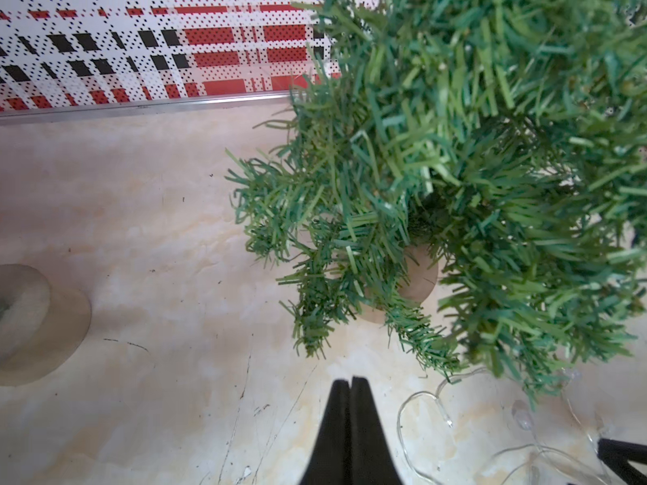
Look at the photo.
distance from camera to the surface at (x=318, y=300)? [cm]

18.0

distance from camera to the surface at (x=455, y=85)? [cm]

8.7

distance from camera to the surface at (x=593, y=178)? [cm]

9.6

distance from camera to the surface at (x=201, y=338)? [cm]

30.1

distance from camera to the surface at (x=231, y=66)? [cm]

48.0

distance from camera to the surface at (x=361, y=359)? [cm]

29.0

